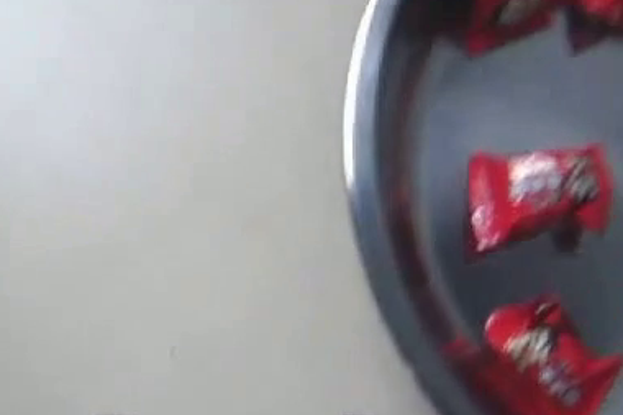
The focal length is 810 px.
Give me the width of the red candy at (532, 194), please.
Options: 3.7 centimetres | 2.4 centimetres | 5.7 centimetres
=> 2.4 centimetres
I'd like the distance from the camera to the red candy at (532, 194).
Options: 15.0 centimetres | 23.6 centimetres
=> 23.6 centimetres
